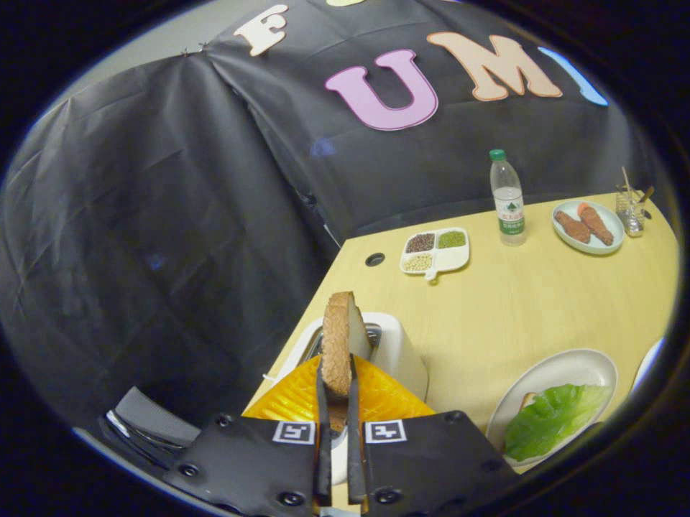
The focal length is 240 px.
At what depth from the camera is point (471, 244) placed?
51.5 cm

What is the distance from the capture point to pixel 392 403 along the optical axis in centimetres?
8.1

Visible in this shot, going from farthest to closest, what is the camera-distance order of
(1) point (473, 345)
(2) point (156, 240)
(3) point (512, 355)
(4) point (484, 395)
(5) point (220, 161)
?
(5) point (220, 161), (2) point (156, 240), (1) point (473, 345), (3) point (512, 355), (4) point (484, 395)

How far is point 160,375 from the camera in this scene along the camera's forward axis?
0.423 metres

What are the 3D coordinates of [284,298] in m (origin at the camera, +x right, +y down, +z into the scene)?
(-0.224, 0.167, 0.837)

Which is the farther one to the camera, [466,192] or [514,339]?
[466,192]

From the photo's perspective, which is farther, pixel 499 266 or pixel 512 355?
pixel 499 266

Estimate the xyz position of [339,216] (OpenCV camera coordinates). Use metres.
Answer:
(-0.020, -0.186, 0.893)

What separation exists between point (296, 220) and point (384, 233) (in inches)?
12.61

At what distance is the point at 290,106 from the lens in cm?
65.6

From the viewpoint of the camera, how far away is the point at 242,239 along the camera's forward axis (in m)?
0.730

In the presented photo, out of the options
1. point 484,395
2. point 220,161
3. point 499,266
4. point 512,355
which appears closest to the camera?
point 484,395

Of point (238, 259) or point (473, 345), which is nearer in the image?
point (473, 345)

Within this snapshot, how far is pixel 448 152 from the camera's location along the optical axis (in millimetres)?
620

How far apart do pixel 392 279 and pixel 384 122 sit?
559mm

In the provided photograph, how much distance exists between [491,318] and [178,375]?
0.786 m

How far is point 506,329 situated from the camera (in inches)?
11.49

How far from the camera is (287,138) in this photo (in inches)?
28.66

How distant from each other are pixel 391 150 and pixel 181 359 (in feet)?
3.202

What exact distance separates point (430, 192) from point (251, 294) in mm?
721

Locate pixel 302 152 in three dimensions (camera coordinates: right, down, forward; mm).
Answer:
(-152, -440, 763)

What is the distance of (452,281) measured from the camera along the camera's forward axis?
0.442m

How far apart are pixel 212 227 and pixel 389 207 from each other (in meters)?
0.603
